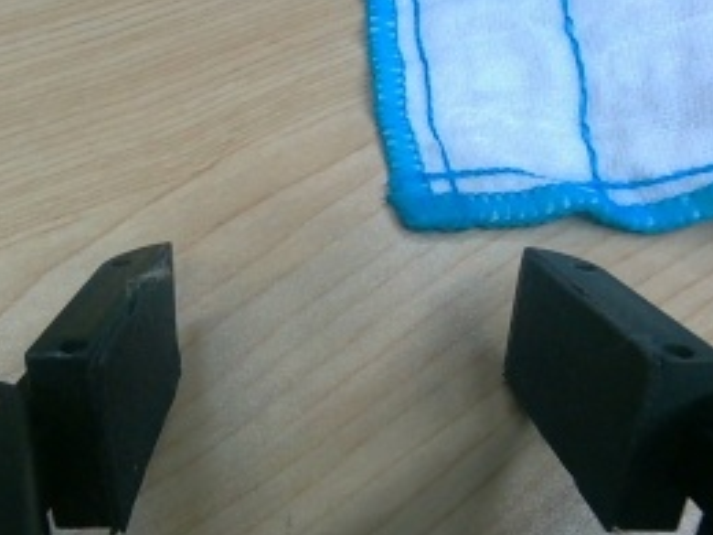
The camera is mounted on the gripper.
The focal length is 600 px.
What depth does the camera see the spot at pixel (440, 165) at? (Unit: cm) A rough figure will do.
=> roughly 13 cm
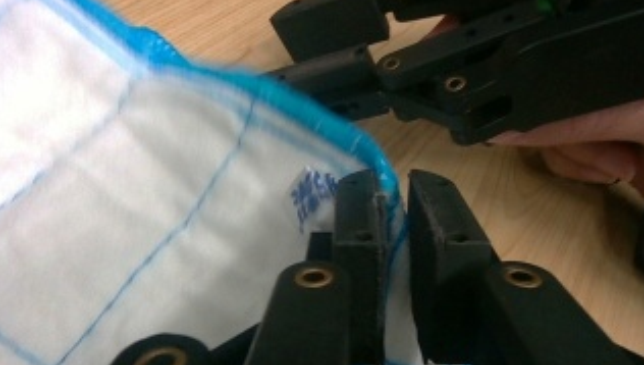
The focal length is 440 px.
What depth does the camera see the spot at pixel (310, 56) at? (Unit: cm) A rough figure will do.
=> roughly 18 cm
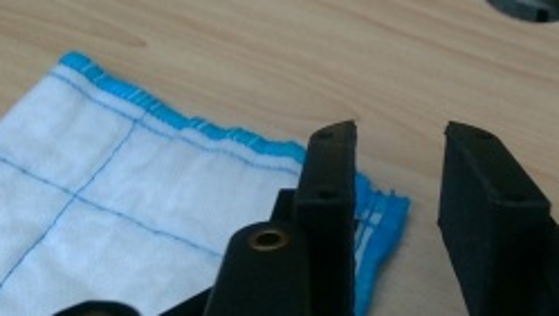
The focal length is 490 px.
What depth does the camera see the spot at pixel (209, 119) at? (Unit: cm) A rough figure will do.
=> roughly 19 cm
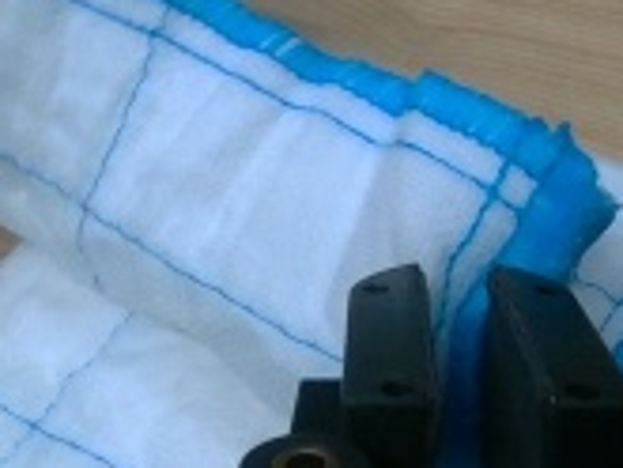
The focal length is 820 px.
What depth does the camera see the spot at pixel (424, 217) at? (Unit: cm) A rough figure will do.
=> roughly 10 cm
